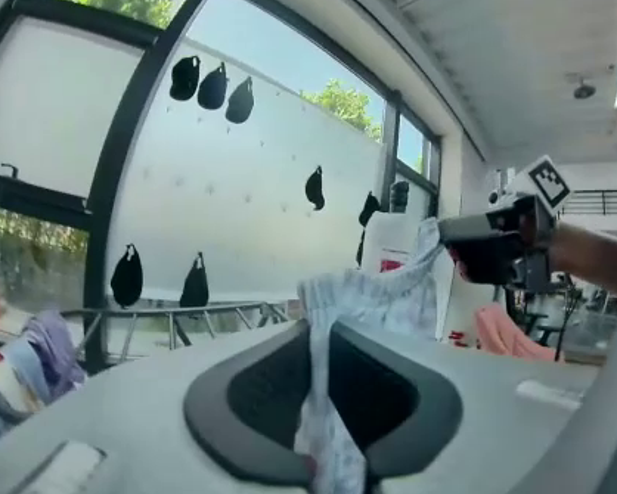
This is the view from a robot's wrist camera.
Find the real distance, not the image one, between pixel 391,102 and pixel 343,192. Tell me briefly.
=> About 3.4 ft.
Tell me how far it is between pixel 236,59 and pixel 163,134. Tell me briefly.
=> Around 1.9 ft, point to point.
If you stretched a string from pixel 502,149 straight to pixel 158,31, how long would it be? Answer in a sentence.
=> That's roughly 13.8 ft.
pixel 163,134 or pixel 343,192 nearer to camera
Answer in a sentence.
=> Pixel 163,134 is the nearer one.
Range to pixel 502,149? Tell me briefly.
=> 8.3 ft, roughly.
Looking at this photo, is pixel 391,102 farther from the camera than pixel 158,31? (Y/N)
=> Y
